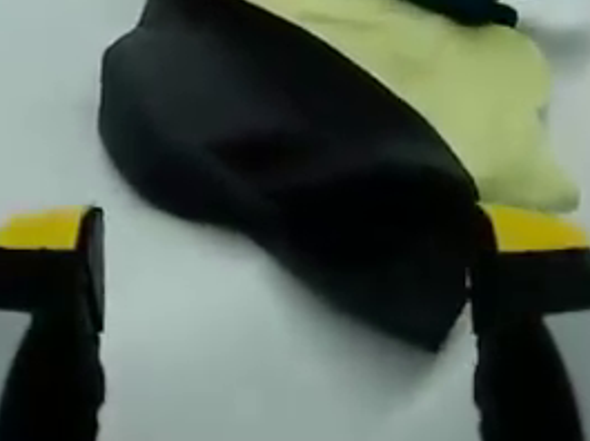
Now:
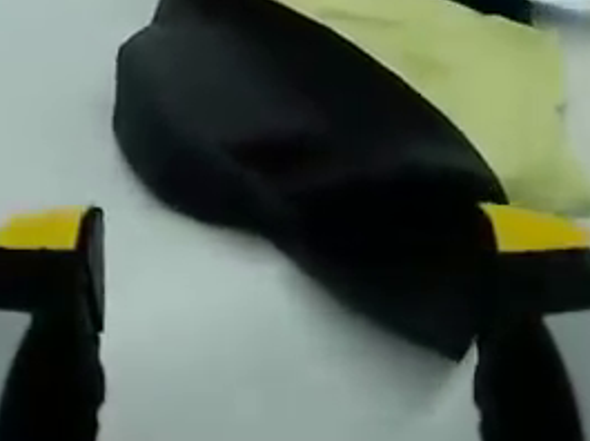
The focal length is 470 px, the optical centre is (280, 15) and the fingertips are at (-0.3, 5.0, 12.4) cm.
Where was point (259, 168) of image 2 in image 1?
[240, 167]
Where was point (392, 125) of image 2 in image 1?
[369, 125]
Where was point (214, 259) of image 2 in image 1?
[203, 258]
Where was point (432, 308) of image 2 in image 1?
[413, 304]
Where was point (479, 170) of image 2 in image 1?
[454, 169]
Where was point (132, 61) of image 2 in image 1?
[118, 64]
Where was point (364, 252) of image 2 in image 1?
[344, 250]
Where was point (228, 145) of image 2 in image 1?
[211, 145]
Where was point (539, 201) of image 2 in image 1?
[518, 199]
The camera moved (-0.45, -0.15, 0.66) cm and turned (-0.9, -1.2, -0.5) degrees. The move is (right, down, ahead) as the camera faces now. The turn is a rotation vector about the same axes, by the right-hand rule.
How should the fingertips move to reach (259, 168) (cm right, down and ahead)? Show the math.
In image 1: (240, 167)
Lens distortion: small
Corrected for the turn = (240, 167) rotated by (0.9, 1.2, 0.5) degrees = (249, 158)
Disparity in x = 249 − 259 = -10 px
Pixels from centre = 249 − 280 = -31 px
Depth = (focal length × move right − pixels from centre × move ahead) / disparity = (470 × (-0.45) − (-31) × 0.66) / (-10) = (-211.5 − (-20.46)) / (-10) = -191.04 / (-10) = 19.1 cm
Right of the camera ≈ -0.9 cm
Down from the camera ≈ 6.5 cm
From the fingertips = (right, down, depth) − fingertips = (-0.9, 6.5, 19.1) − (-0.3, 5.0, 12.4) = (-0.6, 1.5, 6.7) cm
Would the fingertips close on that exact spot? no
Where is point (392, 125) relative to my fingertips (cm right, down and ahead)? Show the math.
In image 1: (369, 125)
Lens distortion: too large to triangulate
Depth by eye ≈ 18.1 cm
Right of the camera ≈ 4.5 cm
Down from the camera ≈ 4.4 cm
From the fingertips = (right, down, depth) − fingertips = (4.5, 4.4, 18.1) − (-0.3, 5.0, 12.4) = (4.8, -0.6, 5.7) cm
Would the fingertips close on that exact spot? no
